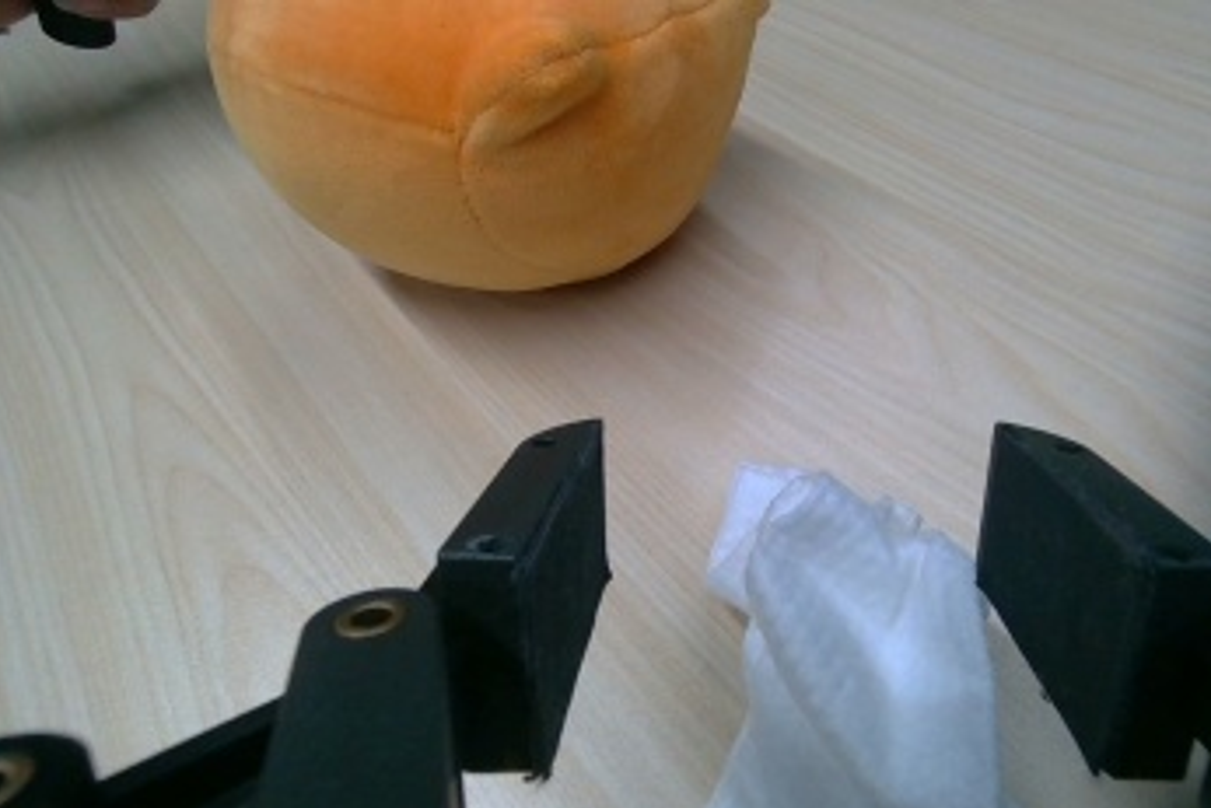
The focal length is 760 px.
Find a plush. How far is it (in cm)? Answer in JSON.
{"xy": [488, 134], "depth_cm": 16.5}
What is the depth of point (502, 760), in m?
0.08
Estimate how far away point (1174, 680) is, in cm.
7.1
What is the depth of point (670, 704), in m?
0.15
